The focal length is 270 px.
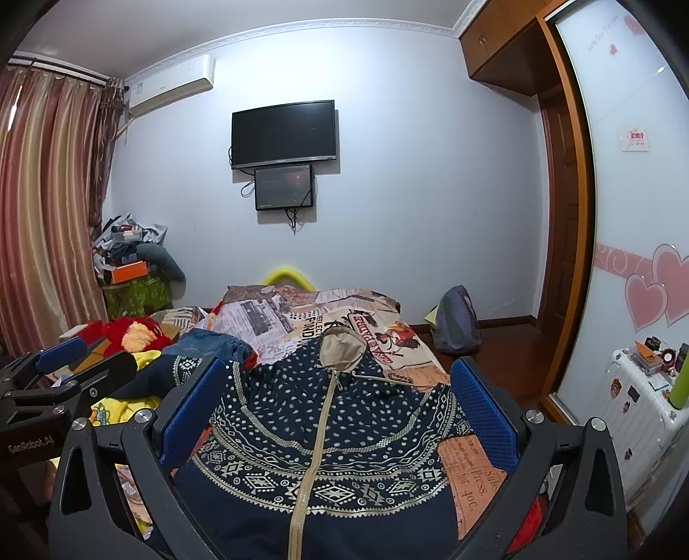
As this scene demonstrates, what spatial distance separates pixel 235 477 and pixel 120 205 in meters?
2.569

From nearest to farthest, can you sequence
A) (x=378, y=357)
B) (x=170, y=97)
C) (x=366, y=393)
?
(x=366, y=393) < (x=378, y=357) < (x=170, y=97)

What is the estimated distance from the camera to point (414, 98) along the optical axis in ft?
4.933

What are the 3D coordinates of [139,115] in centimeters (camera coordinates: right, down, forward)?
(-178.6, -153.1, 152.5)

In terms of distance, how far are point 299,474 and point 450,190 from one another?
187.6 cm

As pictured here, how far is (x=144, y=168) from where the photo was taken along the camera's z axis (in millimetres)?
1676

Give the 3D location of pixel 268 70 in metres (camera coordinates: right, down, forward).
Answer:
(-0.511, -1.596, 1.460)

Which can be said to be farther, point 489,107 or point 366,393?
point 489,107

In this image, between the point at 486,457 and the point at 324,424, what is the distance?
309 millimetres

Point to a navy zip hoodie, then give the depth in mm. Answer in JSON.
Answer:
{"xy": [331, 429], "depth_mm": 447}

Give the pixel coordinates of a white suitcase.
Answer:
(645,414)

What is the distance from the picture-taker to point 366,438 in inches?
16.80

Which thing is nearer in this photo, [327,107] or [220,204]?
[327,107]

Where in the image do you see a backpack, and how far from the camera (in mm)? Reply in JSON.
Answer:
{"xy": [455, 319], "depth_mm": 1671}

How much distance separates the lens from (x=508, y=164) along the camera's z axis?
159.1cm

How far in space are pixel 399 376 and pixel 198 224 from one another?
183.1 centimetres

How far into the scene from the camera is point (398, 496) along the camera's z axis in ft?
0.885

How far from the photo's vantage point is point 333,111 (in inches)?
59.08

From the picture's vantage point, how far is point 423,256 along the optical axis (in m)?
1.824

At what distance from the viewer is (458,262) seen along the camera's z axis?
5.983 feet
